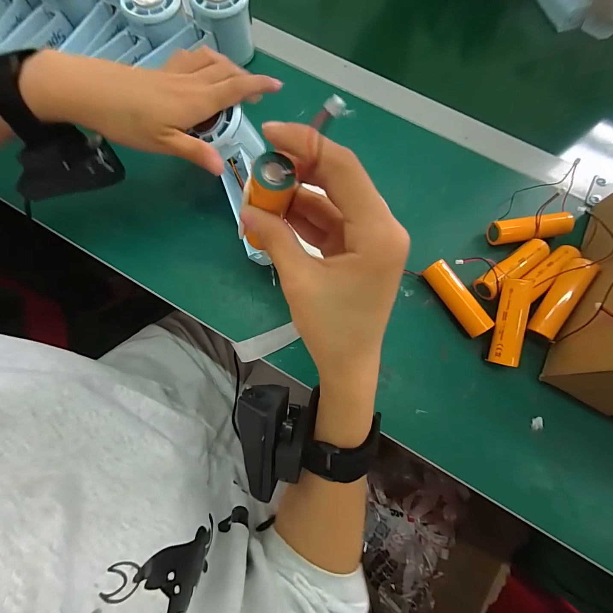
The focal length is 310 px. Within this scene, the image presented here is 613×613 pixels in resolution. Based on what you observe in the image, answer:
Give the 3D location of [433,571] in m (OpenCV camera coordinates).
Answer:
(0.260, 0.542, 0.642)

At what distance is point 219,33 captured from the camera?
319mm

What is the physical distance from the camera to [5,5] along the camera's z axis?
0.33 metres

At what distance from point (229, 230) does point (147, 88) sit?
12.6cm

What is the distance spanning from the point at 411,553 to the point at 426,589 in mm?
71

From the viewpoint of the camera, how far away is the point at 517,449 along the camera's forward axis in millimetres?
257

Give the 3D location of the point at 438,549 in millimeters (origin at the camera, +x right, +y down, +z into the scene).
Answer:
(297, 546, 705)

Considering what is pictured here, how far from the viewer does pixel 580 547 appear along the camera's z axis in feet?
0.78

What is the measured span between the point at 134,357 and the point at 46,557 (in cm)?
28.0

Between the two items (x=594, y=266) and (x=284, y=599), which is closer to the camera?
(x=284, y=599)

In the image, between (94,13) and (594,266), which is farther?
(94,13)

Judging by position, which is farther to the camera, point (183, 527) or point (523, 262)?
point (523, 262)

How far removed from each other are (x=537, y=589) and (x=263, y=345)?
0.84m

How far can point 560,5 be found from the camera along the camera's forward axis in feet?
1.25

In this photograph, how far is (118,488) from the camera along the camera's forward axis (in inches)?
7.61

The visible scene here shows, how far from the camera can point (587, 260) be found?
257 mm

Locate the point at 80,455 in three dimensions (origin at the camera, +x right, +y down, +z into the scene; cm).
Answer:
(-14.2, 9.3, 19.8)

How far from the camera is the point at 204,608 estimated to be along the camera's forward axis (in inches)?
7.09

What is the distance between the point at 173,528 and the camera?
0.18 meters

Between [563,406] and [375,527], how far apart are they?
2.024 feet

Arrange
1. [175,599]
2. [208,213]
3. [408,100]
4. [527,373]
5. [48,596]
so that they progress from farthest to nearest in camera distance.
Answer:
[408,100] → [208,213] → [527,373] → [175,599] → [48,596]

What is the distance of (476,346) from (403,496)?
62.3cm

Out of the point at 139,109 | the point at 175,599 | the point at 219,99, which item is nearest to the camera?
the point at 175,599
